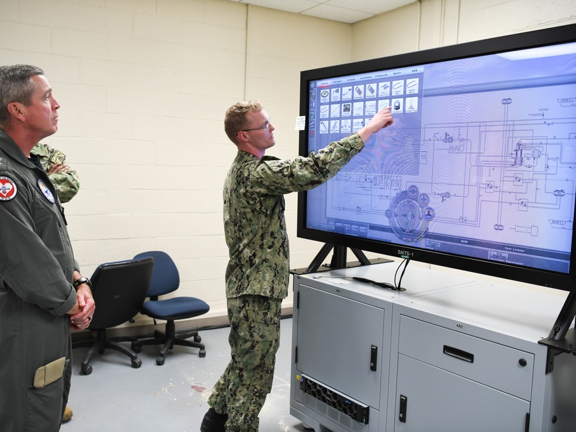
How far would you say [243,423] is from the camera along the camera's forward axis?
2430mm

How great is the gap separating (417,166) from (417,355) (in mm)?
836

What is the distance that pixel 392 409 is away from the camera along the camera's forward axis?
2.32 m

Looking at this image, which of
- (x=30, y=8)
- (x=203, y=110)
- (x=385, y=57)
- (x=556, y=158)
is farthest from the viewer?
(x=203, y=110)

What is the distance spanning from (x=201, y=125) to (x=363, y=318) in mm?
2736

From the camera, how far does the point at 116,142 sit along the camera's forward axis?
422 cm

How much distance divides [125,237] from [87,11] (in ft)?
5.92

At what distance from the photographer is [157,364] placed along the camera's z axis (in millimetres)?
3797

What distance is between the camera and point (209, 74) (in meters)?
4.58

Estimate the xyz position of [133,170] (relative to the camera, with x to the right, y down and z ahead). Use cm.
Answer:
(-129, -38, 430)

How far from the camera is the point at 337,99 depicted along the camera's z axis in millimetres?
2683

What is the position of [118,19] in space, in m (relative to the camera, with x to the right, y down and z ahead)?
(-1.35, -1.58, 4.13)

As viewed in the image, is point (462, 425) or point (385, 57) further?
point (385, 57)

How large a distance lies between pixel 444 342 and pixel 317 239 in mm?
967

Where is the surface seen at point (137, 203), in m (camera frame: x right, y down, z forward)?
(-1.27, -0.10, 4.34)

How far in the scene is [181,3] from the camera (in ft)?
14.3

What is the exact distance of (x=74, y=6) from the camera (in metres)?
3.96

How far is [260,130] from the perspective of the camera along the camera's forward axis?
8.16 ft

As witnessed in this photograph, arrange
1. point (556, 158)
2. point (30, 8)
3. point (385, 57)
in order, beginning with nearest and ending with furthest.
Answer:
point (556, 158), point (385, 57), point (30, 8)

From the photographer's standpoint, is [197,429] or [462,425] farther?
[197,429]

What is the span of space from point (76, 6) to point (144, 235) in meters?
1.88

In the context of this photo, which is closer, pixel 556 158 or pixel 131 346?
pixel 556 158

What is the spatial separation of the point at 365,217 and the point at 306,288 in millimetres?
491
